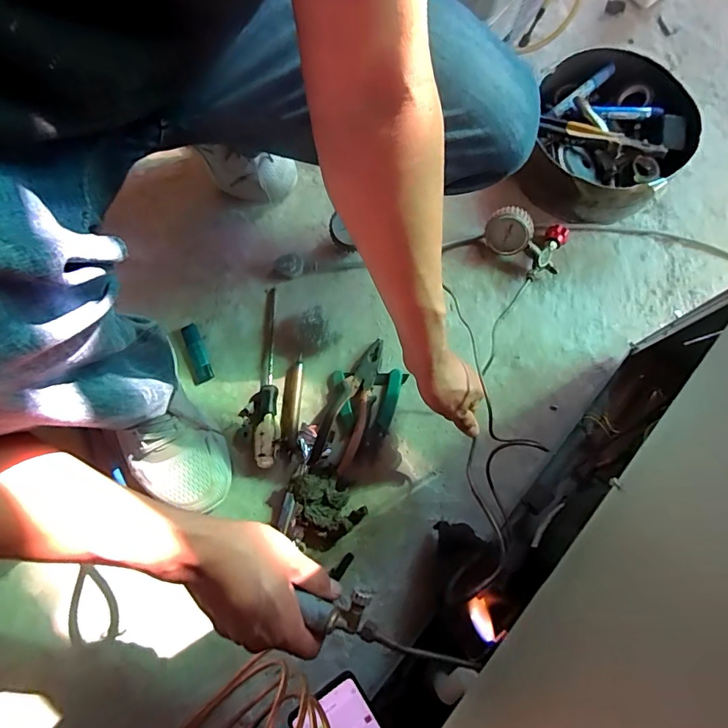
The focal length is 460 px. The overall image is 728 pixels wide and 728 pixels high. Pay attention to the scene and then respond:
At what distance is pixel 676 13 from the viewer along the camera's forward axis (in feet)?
2.802

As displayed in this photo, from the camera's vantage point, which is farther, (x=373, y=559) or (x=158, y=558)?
(x=373, y=559)

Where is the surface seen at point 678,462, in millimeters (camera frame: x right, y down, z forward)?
(442, 139, 646)

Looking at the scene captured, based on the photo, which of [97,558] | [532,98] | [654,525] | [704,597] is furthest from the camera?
[654,525]

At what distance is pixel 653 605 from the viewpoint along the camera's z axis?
26.69 inches

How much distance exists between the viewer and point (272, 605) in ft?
1.113

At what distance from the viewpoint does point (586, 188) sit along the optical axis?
25.15 inches

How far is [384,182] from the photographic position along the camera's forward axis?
355 mm

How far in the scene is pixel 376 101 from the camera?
31.3 centimetres

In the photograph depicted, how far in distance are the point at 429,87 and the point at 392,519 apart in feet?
1.576

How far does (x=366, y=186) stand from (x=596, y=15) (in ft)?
2.714

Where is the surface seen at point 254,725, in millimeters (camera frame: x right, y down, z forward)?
(-122, 401, 509)

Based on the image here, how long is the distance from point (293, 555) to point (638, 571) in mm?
605

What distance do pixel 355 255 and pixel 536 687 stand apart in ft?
2.431

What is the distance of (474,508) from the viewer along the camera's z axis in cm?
59.5

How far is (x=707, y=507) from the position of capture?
608mm

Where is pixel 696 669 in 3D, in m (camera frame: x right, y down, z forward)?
(0.448, 0.413, 0.620)

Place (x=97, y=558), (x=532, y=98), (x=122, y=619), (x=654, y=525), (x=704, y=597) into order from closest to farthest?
(x=97, y=558), (x=532, y=98), (x=122, y=619), (x=704, y=597), (x=654, y=525)

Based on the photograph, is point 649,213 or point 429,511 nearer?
point 429,511

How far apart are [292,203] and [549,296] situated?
41.9cm

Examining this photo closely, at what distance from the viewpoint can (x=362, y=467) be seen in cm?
60.7

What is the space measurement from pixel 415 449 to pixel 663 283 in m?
0.459
